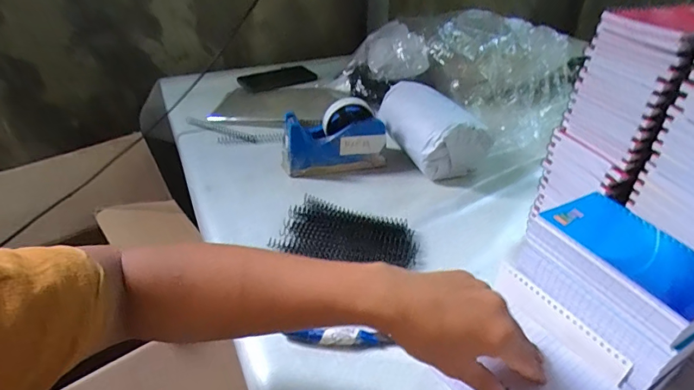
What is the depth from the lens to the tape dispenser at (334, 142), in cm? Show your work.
Edges: (283, 137), (386, 137)
Real size across the line of sight: about 16.0 cm
Apparent size = 386 - 283 = 103 px
Focal length: about 420 px
Distance = focal length * real size / apparent size = 420 * 16.0 / 103 = 65.2 cm
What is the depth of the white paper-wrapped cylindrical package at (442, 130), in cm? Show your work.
Edges: (388, 91), (475, 167)
Real size across the line of sight: about 19.1 cm
Apparent size = sqrt((475 - 388)^2 + (167 - 91)^2) = 116 px
Distance = focal length * real size / apparent size = 420 * 19.1 / 116 = 69.2 cm
